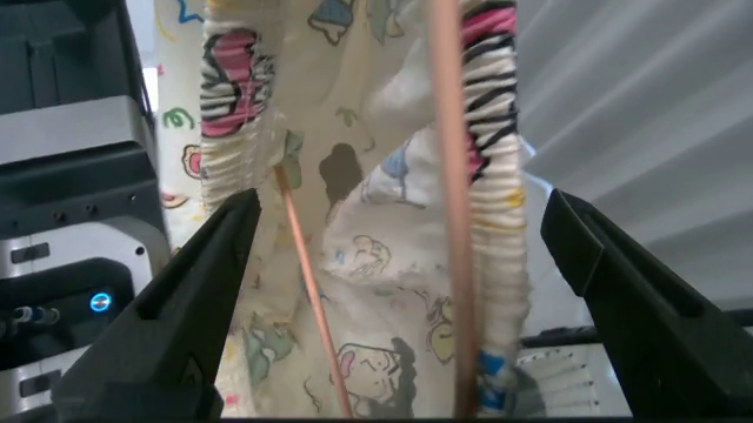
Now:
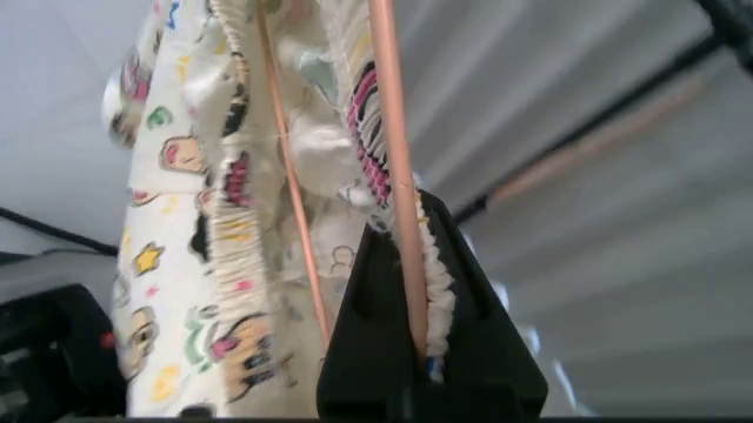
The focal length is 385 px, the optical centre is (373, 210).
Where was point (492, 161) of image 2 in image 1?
[683, 258]
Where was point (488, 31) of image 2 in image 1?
[729, 110]
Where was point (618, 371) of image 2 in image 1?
out of view
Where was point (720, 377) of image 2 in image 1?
out of view
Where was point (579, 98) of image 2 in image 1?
out of view
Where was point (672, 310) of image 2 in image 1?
out of view
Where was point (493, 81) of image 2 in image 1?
[716, 168]
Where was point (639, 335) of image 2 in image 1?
out of view
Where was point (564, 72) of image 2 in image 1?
out of view
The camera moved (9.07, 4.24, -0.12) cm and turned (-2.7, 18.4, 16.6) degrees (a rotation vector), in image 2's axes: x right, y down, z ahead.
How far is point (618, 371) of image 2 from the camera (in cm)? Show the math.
Same point in image 1: out of view, so can't triangulate
Depth ≈ 128.8 cm
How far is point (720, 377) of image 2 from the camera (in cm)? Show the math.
Same point in image 1: out of view, so can't triangulate
Depth ≈ 108.2 cm
